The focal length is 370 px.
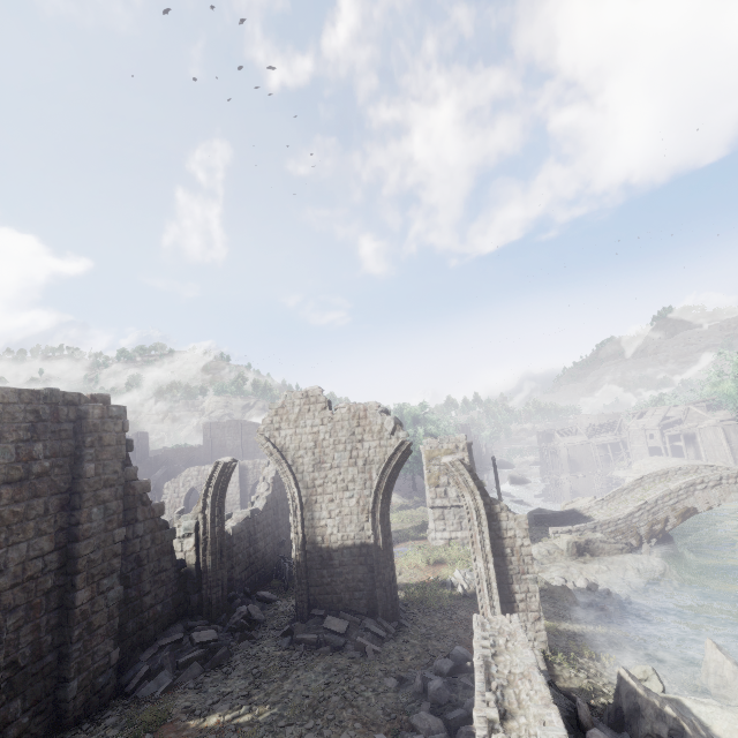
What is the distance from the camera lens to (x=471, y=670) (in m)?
8.43

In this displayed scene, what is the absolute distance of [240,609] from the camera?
40.6 ft

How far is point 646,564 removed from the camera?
727 inches

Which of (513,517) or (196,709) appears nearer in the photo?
(196,709)

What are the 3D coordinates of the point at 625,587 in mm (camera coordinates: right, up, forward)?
(11755, -10012, 16906)

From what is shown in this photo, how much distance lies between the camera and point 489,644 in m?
6.54

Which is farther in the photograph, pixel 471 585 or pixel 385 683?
pixel 471 585

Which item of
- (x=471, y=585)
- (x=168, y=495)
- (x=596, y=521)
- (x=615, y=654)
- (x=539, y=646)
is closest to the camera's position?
(x=539, y=646)

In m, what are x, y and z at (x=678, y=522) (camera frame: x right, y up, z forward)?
(17.38, -8.64, 20.72)

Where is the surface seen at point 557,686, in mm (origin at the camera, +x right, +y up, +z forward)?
(4726, -7964, 9250)

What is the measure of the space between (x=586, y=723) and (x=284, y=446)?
10174mm

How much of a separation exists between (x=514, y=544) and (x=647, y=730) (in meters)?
4.45

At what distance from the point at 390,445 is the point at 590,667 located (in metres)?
8.37

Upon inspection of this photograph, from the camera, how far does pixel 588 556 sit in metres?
19.6

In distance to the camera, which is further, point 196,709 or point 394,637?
point 394,637

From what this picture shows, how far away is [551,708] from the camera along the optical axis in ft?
13.7

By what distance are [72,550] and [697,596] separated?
24.2 metres

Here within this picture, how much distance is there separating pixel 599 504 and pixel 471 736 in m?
23.1

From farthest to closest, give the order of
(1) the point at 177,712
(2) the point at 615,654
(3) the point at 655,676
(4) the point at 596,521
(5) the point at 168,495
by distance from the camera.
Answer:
(5) the point at 168,495 > (4) the point at 596,521 > (2) the point at 615,654 > (3) the point at 655,676 > (1) the point at 177,712

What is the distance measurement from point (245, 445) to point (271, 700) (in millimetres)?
51678

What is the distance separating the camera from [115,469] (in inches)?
391

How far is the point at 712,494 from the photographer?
67.7ft

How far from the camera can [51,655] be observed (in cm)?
805
